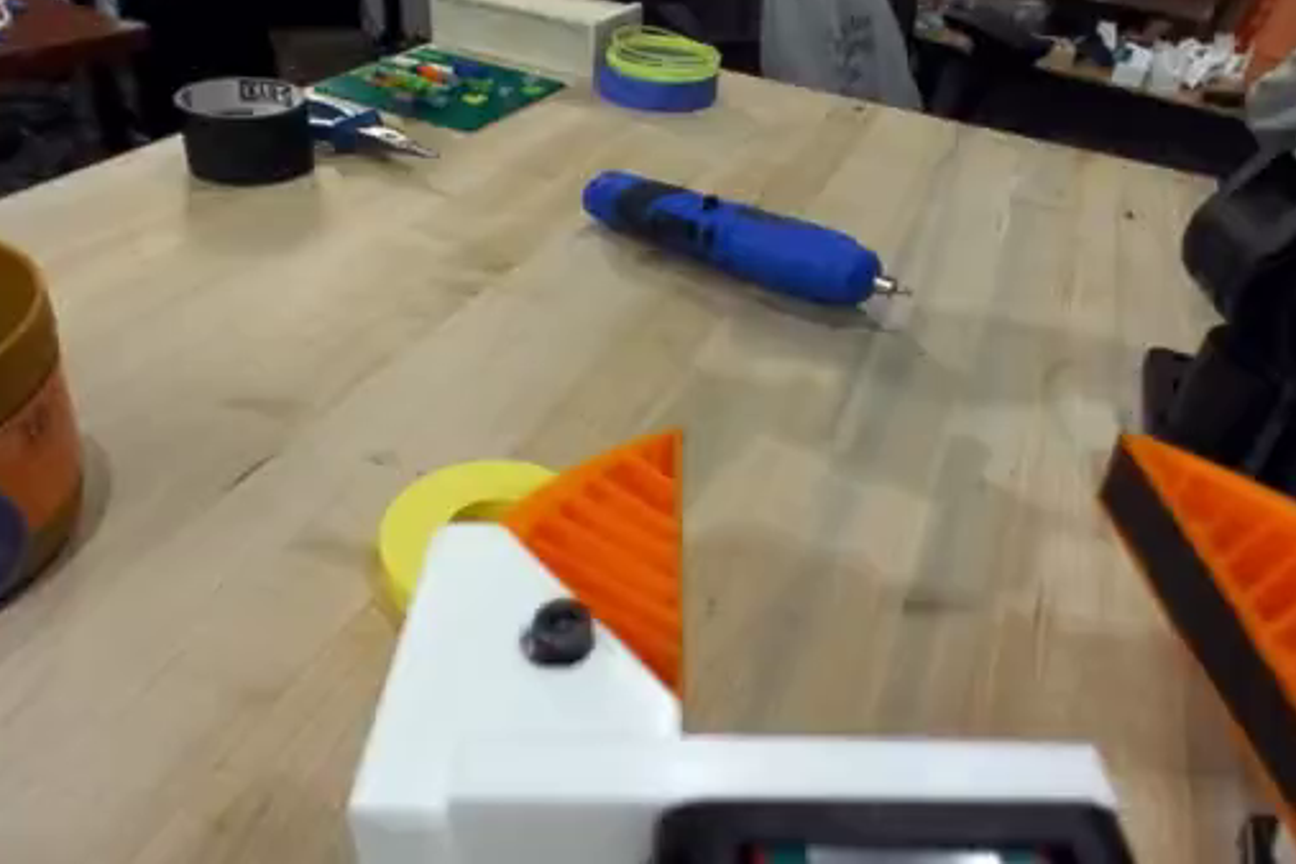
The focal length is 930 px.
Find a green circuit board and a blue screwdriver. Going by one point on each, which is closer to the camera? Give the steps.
Green circuit board: at (415, 83), depth ≈ 82.7 cm
Blue screwdriver: at (734, 239), depth ≈ 58.0 cm
Depths: 58.0 < 82.7
Answer: blue screwdriver
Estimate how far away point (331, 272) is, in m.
0.559
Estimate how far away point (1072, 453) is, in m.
0.490
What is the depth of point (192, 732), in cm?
30.7
